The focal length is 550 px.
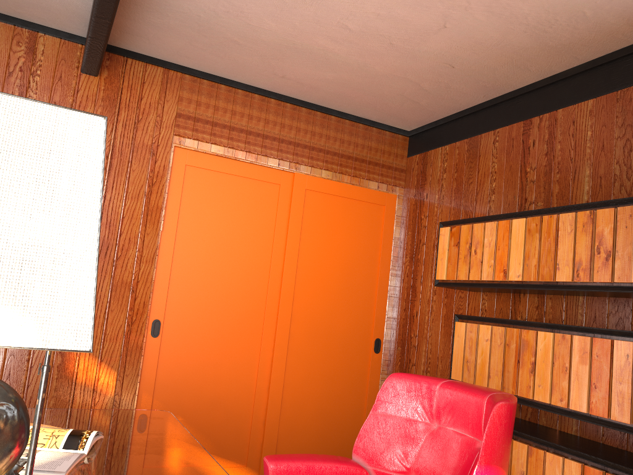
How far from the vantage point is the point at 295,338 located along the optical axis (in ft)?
12.4

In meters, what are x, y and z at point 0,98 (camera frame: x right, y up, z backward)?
(-0.35, 0.15, -0.61)

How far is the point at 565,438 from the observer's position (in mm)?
2526

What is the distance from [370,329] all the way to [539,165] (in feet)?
5.53

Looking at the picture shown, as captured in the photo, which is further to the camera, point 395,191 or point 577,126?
point 395,191

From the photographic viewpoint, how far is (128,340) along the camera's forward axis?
326 cm

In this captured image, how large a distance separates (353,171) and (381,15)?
1.51m

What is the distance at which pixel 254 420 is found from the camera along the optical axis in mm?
3625

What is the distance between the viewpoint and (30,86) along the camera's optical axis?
10.2 ft

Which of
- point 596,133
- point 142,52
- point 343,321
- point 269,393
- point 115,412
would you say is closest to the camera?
point 115,412

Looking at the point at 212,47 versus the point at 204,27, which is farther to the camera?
the point at 212,47

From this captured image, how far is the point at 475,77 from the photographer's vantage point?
3187 millimetres

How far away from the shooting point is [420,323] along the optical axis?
3806 mm

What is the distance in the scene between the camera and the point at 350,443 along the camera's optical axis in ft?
12.8

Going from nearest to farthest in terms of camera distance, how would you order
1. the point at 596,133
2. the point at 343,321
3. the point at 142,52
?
the point at 596,133
the point at 142,52
the point at 343,321

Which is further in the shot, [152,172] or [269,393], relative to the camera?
[269,393]

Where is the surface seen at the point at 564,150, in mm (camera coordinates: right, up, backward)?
(1328, 466, -2941)

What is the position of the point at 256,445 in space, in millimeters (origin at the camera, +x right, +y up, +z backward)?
(-398, -1369, -3618)

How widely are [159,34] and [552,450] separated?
9.53ft

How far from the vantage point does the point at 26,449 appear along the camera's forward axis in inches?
63.5

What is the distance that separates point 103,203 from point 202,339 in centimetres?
104

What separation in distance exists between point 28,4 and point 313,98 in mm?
1772

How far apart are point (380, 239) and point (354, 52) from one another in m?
1.52
